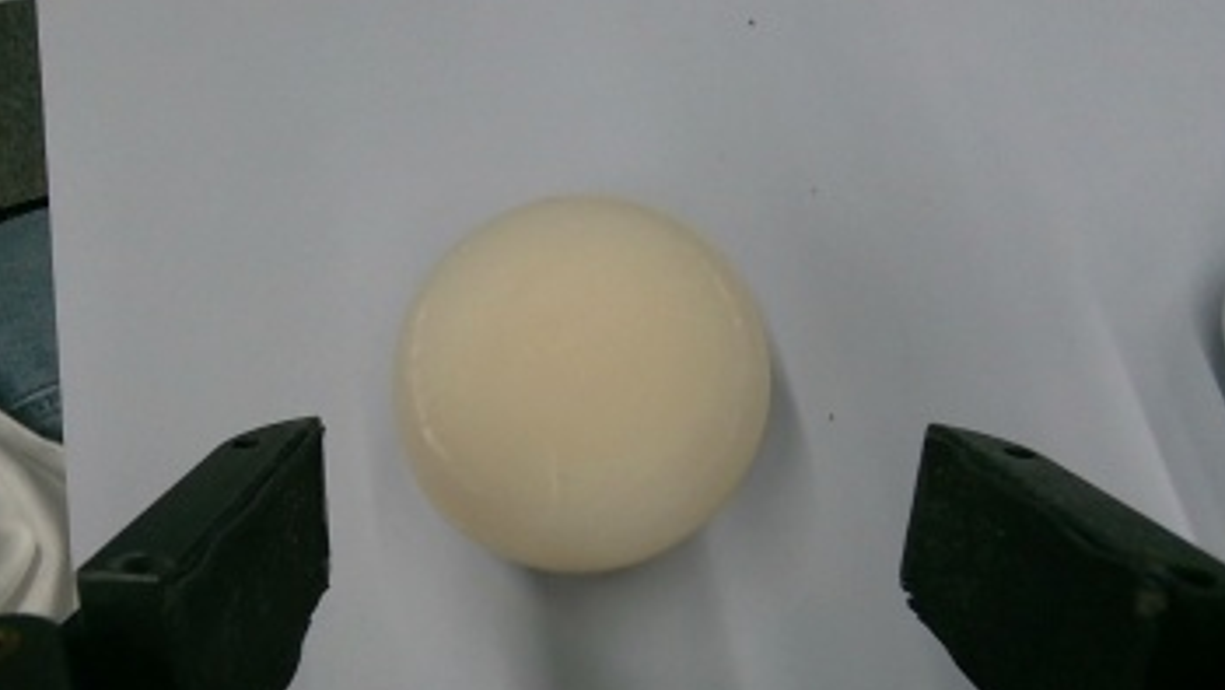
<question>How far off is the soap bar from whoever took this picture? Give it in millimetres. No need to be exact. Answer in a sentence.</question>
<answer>Its depth is about 120 mm.</answer>
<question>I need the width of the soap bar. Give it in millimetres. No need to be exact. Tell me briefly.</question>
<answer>Close to 61 mm.</answer>
